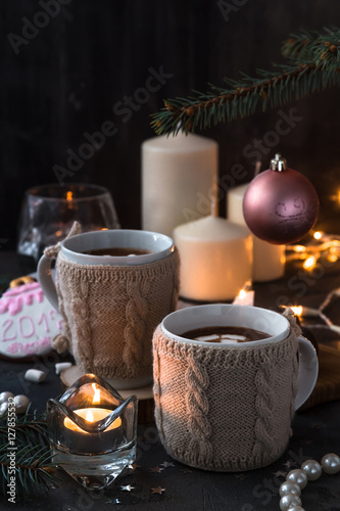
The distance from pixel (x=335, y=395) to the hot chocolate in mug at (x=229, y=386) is 15cm.
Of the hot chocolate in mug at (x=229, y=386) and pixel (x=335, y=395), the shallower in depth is the hot chocolate in mug at (x=229, y=386).
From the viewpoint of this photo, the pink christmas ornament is 86cm away.
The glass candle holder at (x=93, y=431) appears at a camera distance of 75cm.
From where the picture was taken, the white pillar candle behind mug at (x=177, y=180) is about 119cm away.
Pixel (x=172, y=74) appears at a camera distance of 130cm.
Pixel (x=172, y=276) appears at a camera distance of 85cm.
